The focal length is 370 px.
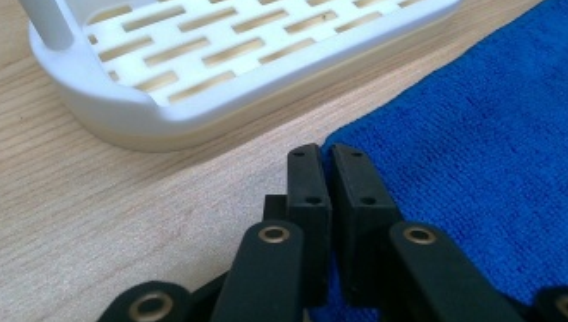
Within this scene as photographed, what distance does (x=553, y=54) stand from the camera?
156mm

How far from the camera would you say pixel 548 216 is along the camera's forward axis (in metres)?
0.12

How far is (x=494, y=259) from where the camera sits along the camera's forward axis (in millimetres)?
109

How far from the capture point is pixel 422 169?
120mm

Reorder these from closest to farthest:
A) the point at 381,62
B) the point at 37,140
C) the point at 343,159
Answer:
the point at 343,159 < the point at 37,140 < the point at 381,62

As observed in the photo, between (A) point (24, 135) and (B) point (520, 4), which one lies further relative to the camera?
(B) point (520, 4)

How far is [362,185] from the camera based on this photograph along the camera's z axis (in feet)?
0.27

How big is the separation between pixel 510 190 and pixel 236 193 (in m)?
0.09

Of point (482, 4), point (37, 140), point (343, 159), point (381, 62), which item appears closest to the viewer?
point (343, 159)

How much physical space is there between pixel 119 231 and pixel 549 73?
0.17 metres

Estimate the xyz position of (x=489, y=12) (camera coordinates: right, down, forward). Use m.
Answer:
(0.095, -0.069, 0.170)

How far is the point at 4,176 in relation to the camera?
0.355 ft

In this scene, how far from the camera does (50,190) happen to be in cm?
10.8

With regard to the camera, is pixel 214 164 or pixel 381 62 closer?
pixel 214 164

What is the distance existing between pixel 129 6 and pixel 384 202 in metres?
0.11

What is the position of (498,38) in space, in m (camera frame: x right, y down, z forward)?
(0.090, -0.051, 0.155)

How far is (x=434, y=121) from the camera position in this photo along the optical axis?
5.09 inches

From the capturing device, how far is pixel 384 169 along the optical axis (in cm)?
11.8

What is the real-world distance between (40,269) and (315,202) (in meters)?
0.07

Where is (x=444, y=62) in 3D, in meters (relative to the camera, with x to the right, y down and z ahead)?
(0.065, -0.040, 0.150)

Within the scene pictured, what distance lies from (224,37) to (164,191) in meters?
0.06

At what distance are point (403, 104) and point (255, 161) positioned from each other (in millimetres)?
57
